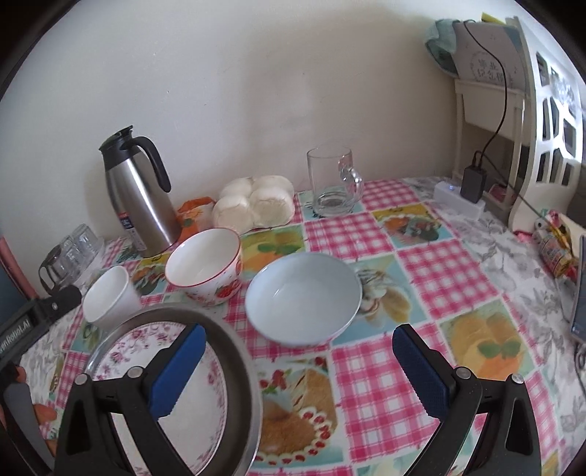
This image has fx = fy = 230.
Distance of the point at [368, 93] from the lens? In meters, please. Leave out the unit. 0.401
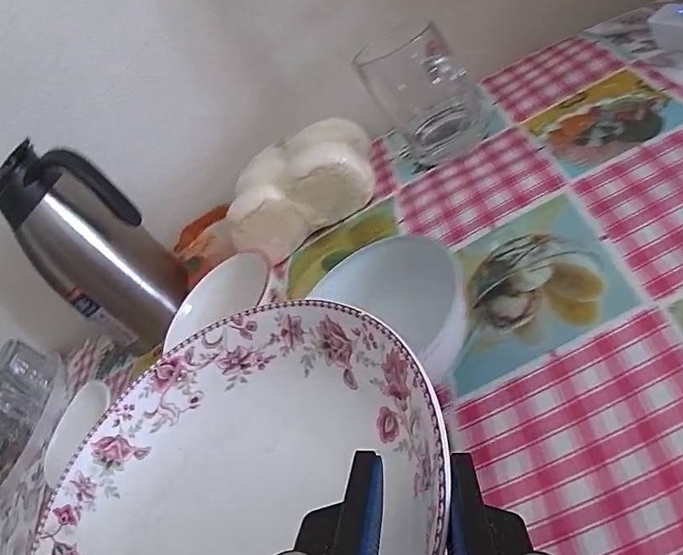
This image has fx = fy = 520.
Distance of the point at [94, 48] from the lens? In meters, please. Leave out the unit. 0.535
